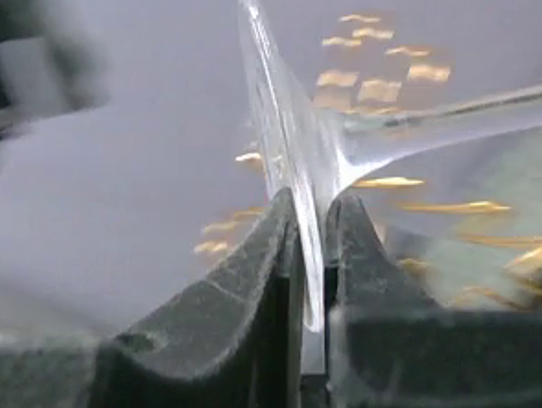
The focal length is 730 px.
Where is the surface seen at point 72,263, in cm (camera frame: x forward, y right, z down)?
(92.7, -23.8, 6.9)

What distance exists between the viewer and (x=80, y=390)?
35mm

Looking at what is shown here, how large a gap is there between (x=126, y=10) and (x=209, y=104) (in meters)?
0.136

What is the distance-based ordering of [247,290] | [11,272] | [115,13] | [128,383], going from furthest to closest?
[11,272] > [115,13] > [247,290] > [128,383]

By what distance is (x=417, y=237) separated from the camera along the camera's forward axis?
89.0 cm

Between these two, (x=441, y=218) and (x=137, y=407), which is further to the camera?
(x=441, y=218)

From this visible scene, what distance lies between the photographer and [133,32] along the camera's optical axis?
75.5 centimetres

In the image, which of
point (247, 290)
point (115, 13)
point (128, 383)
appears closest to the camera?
point (128, 383)

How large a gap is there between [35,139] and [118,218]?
13.6 centimetres

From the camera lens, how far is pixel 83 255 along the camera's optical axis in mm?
920

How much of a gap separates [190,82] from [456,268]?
1.159 ft

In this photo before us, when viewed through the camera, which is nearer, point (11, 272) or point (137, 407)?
point (137, 407)

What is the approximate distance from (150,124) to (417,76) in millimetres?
303

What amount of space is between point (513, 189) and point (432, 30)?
0.194 m

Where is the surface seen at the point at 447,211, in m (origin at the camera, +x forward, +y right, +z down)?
(0.857, 0.210, 0.009)

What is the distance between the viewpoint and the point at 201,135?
83.0 centimetres

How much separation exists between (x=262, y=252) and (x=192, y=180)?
763mm

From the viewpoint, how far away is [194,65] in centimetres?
77.9

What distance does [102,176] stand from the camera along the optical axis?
0.856m

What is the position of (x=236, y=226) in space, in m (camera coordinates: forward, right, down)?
(0.902, -0.040, 0.025)

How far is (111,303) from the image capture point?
96.8cm

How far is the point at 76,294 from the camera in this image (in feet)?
3.137

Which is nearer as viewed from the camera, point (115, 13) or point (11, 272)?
point (115, 13)
